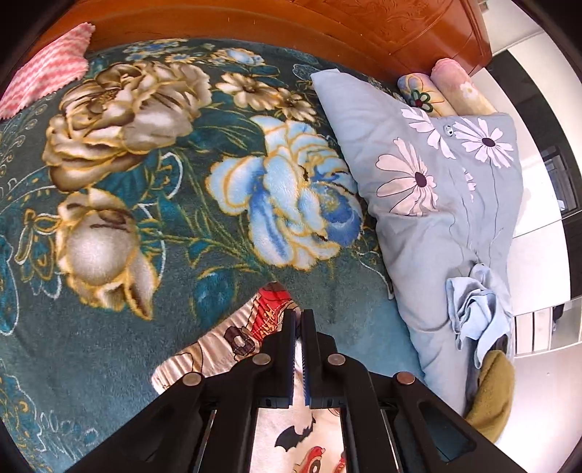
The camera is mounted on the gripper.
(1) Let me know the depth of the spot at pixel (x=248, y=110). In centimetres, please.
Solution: 23.4 cm.
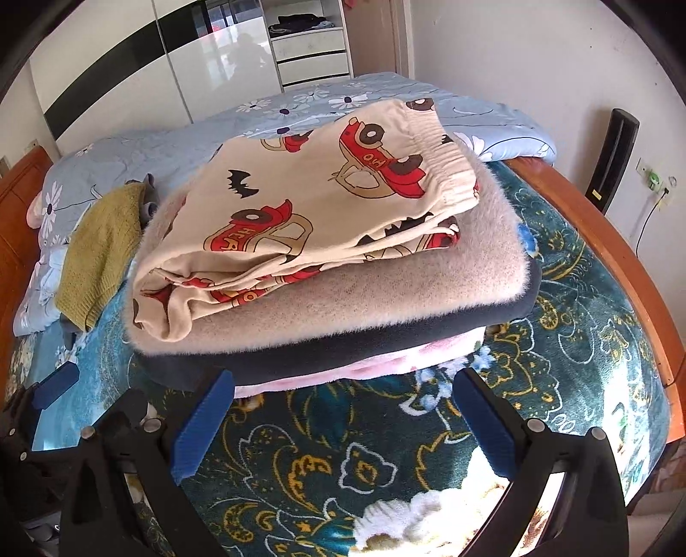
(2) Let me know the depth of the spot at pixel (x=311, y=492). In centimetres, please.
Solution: 19.8 cm.
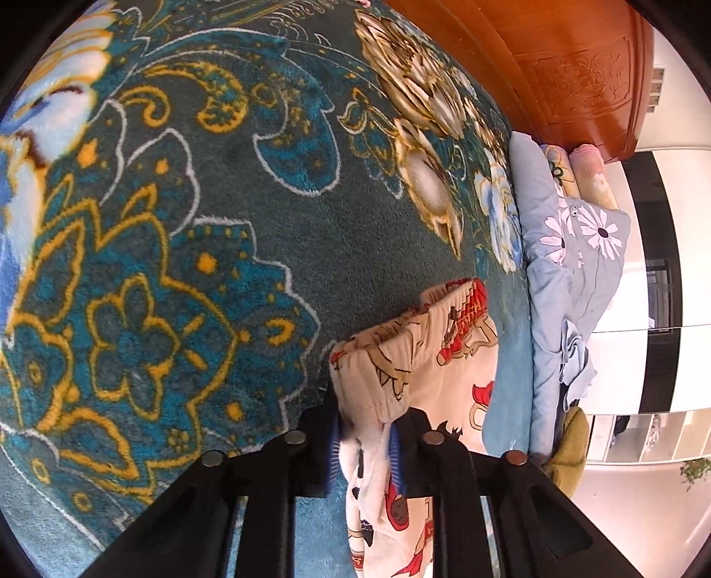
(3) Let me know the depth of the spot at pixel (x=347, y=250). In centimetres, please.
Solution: 13.9 cm.
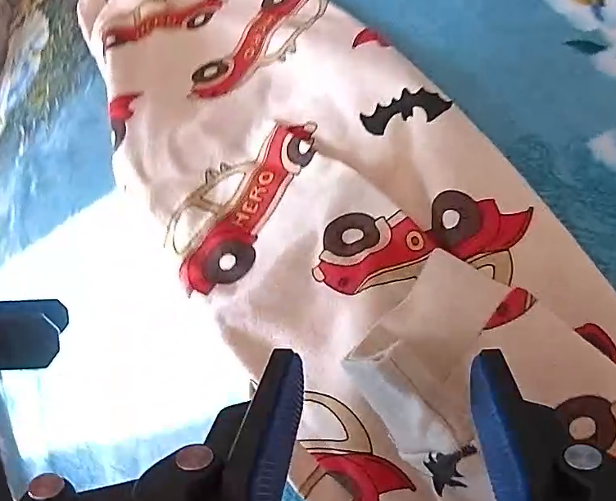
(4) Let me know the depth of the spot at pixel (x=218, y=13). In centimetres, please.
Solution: 31.7 cm.
